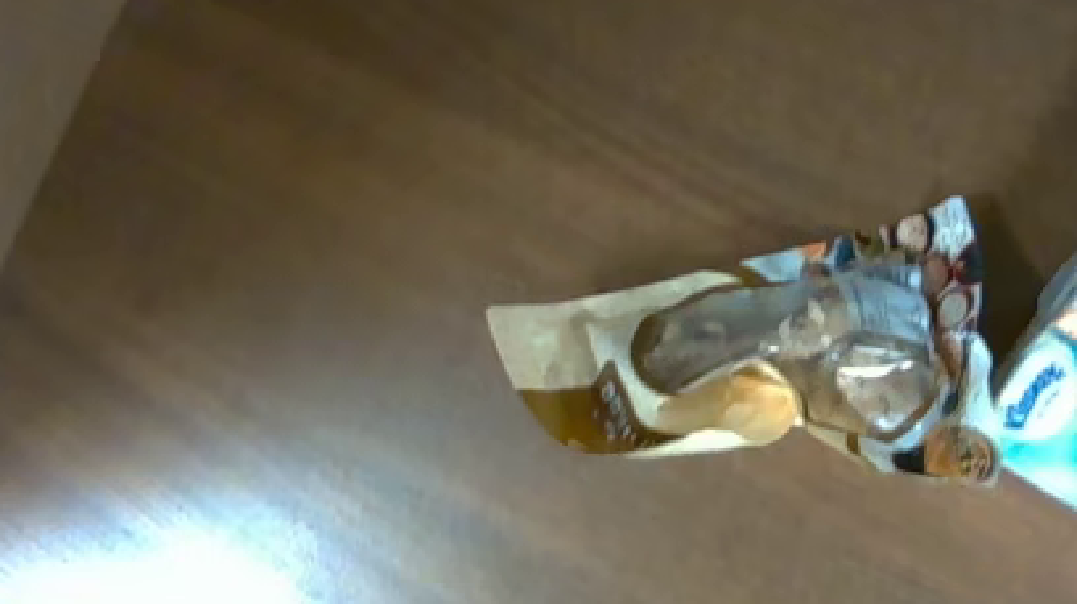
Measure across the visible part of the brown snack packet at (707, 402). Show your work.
Real span ≈ 17.9 cm
Opposite edges: (559, 437), (980, 338)
Span in the image = sqrt((980 - 559)^2 + (437 - 338)^2) = 432 px
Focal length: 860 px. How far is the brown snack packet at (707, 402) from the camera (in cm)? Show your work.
Depth = focal length * real span / span in the image = 860 * 17.9 / 432 = 35.6 cm
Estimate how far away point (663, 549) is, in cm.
41.1
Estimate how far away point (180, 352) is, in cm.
49.1
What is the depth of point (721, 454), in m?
0.408
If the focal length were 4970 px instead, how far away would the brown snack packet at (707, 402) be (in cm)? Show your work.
Depth = focal length * real span / span in the image = 4970 * 17.9 / 432 = 205.9 cm
